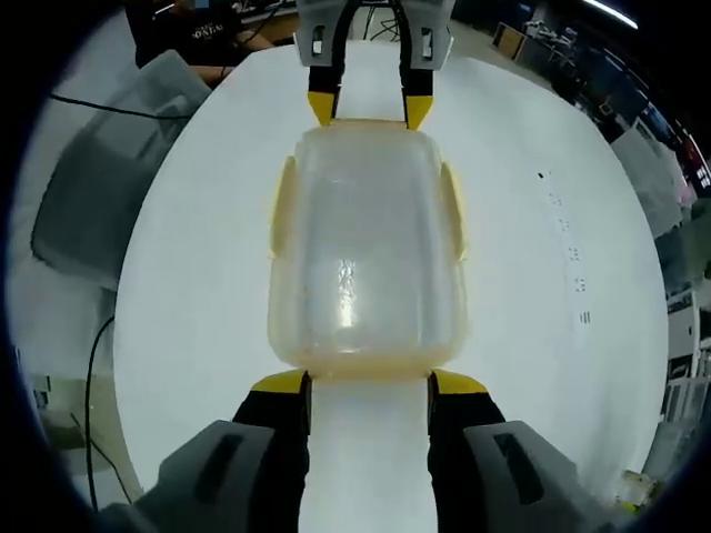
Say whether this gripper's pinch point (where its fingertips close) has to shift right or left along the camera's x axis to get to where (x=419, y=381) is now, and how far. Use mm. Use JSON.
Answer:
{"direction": "right", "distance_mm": 35}

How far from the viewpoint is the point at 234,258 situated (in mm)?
201

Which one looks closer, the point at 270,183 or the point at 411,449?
the point at 411,449

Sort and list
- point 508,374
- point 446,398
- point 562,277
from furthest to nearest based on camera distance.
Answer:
point 562,277 → point 508,374 → point 446,398

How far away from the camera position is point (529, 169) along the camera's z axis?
261mm

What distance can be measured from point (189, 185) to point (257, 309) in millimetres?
200

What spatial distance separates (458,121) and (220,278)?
372 mm

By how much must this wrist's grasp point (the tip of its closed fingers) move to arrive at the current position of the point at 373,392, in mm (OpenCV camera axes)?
(-3, 44, 44)

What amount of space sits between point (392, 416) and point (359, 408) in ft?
0.095

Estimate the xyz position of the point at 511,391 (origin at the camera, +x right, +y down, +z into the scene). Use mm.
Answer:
(143, 118, 171)

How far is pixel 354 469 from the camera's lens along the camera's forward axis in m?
0.147

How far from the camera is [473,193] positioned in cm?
23.5

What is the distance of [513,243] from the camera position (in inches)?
8.60

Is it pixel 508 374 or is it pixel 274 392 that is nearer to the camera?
pixel 274 392

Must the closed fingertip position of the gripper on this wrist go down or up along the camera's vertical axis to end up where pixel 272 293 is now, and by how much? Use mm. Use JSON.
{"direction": "up", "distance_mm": 35}

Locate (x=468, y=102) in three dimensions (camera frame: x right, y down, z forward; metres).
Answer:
(0.185, -0.294, 0.305)

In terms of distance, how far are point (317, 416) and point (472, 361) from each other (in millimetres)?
141

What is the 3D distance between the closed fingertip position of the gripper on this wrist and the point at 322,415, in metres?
0.086

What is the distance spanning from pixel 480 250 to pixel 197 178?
1.144 feet

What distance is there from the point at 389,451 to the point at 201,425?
0.178 meters

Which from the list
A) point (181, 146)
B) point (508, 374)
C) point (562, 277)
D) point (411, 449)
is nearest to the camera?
point (411, 449)

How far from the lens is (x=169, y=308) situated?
0.181 m

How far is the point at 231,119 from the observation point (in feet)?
0.891

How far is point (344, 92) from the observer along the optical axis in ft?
0.958

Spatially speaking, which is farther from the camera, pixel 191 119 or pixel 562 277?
pixel 191 119

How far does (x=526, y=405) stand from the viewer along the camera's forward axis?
0.165 meters

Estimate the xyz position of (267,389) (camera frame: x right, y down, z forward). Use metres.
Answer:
(-0.040, 0.050, 0.083)
